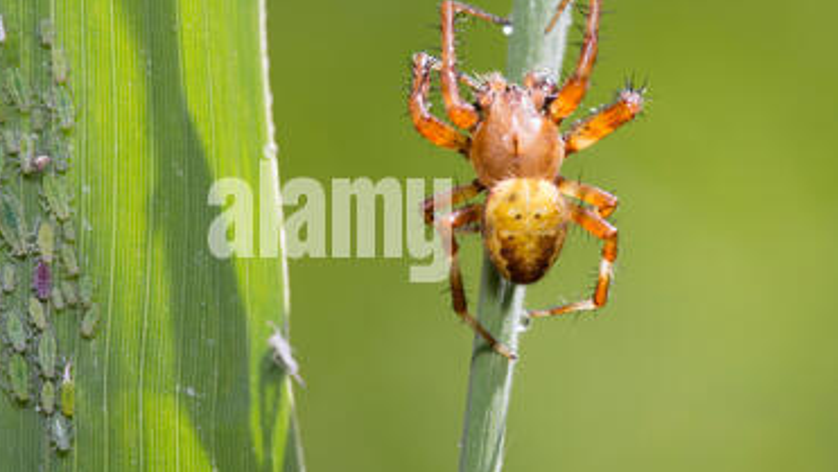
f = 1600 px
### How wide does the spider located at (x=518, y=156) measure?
Approximately 0.8 cm.

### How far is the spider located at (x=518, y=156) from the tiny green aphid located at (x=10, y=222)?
Approximately 2.0 cm.

